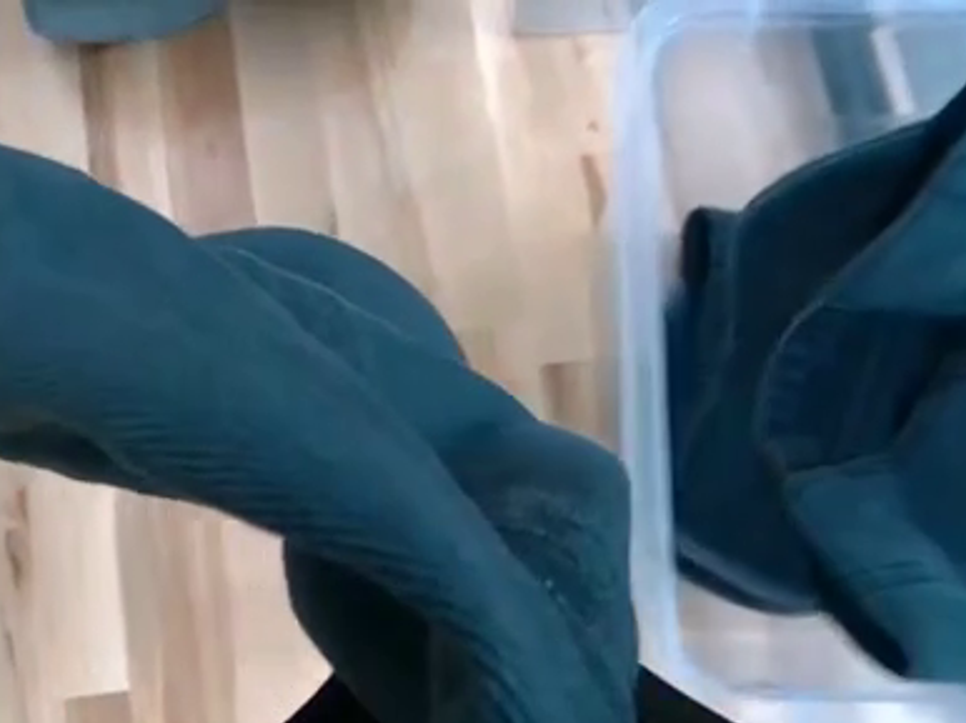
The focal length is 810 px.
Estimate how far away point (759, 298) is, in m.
0.356
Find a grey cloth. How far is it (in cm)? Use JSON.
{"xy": [924, 338], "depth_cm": 29.5}
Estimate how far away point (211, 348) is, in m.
0.076
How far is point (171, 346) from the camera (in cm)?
7.5
